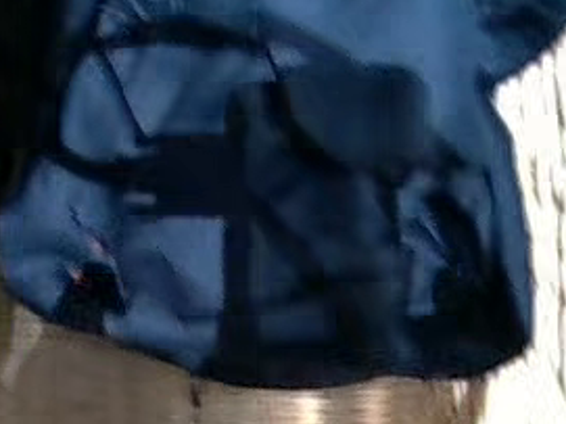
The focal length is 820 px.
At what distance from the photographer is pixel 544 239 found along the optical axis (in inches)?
9.51

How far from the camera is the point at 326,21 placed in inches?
8.37

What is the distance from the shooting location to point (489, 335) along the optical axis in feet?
0.75

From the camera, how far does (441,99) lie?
214 mm

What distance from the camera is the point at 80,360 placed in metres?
0.25

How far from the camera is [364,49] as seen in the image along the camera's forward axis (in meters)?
0.21

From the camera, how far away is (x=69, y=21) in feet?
0.71
